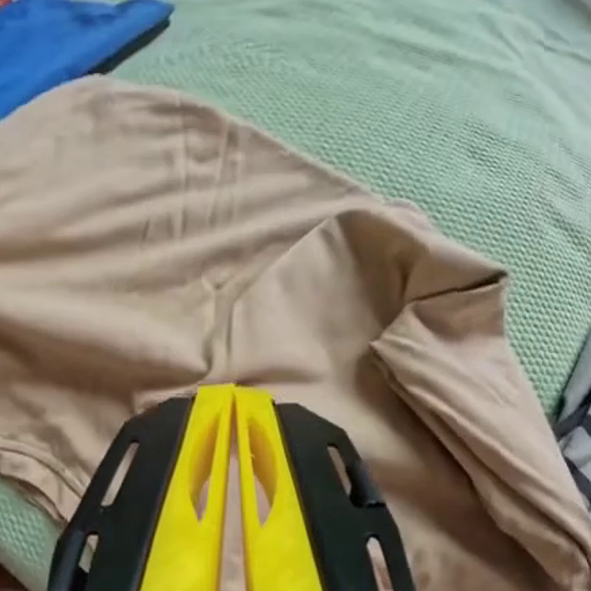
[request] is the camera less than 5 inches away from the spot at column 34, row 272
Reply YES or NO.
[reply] NO
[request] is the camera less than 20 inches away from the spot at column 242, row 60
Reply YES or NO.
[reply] YES
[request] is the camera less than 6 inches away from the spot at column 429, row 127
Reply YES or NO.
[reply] NO
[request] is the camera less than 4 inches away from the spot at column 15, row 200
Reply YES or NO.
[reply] NO
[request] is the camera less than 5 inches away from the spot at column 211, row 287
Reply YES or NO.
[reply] NO
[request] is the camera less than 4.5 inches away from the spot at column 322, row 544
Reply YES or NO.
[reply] YES
